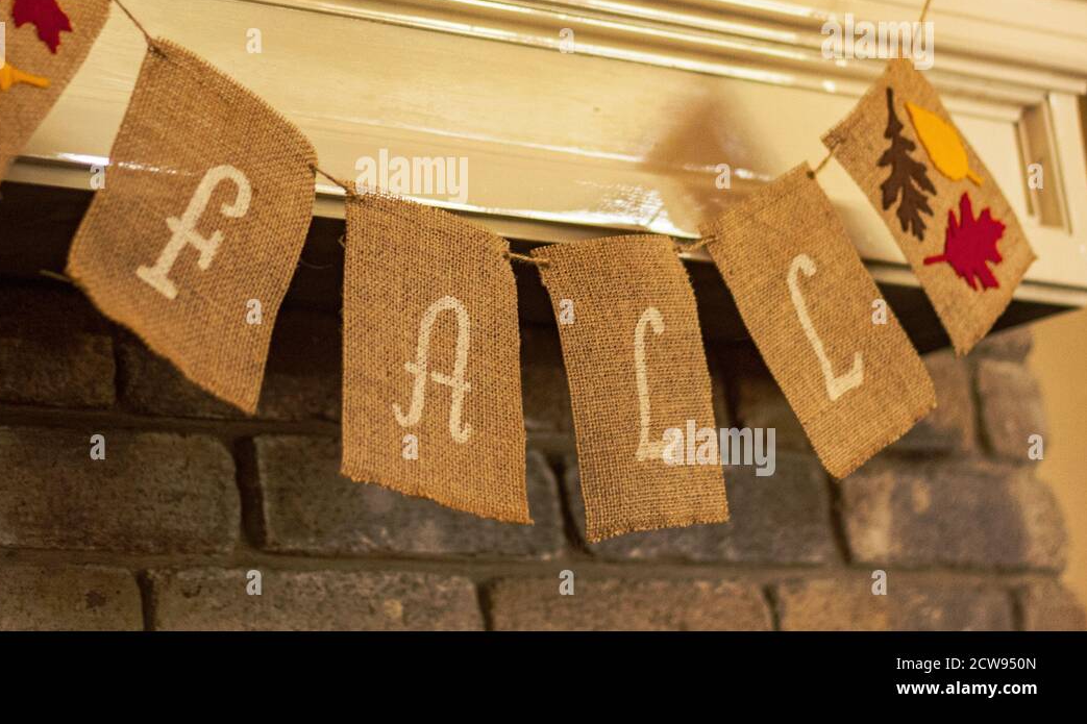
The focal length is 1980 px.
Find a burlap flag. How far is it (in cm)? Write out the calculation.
Pixel: (198, 222)
Edges: (193, 53), (203, 387)
Apparent size = √((203 − 193)² + (387 − 53)²) = 334 px
Real size ≈ 14.8 cm
Distance from the camera = focal length × real size ÷ apparent size = 1980 × 14.8 ÷ 334 = 87.7 cm
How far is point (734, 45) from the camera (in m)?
1.074
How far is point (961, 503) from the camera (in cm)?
125.9
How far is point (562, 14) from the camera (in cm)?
103.6
